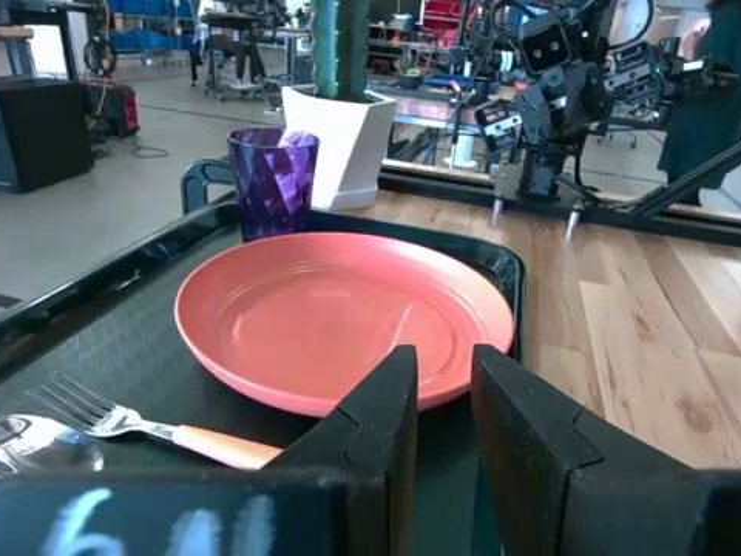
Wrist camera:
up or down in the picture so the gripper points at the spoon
down

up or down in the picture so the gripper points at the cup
up

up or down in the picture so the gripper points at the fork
down

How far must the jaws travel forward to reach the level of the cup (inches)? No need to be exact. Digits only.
15

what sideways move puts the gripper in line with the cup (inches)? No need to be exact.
5 to the left

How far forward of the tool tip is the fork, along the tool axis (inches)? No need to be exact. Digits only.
6

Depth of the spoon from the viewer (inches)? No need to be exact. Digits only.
10

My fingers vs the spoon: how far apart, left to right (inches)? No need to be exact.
8 to the left

